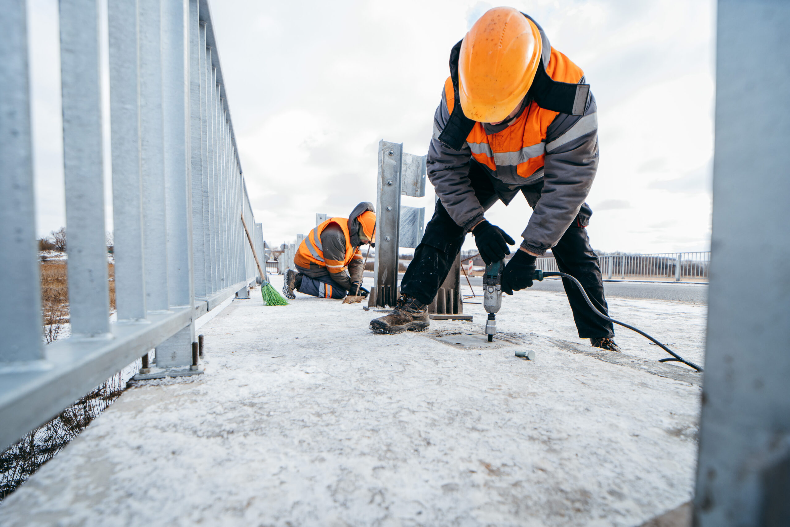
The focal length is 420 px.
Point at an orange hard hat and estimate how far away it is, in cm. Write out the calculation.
Position in the image: (498, 64)
Opposite edges: (480, 121), (515, 9)
Size in pixels = √((515 - 480)² + (121 - 9)²) = 117 px
Actual size ≈ 30.1 cm
Distance from the camera = focal length · actual size / size in pixels = 420 · 30.1 / 117 = 108.1 cm
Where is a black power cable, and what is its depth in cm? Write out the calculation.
Position in the image: (612, 320)
Opposite edges: (538, 269), (701, 370)
Size in pixels = √((701 - 538)² + (370 - 269)²) = 192 px
Actual size ≈ 60.3 cm
Distance from the camera = focal length · actual size / size in pixels = 420 · 60.3 / 192 = 131.9 cm
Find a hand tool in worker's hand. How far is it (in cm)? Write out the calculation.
Position in the image: (492, 294)
Opposite edges: (489, 341), (494, 261)
Size in pixels = √((494 - 489)² + (341 - 261)²) = 80 px
Actual size ≈ 25.0 cm
Distance from the camera = focal length · actual size / size in pixels = 420 · 25.0 / 80 = 131.2 cm
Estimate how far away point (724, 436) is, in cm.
43.7
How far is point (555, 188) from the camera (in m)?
1.201
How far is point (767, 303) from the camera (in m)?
0.428
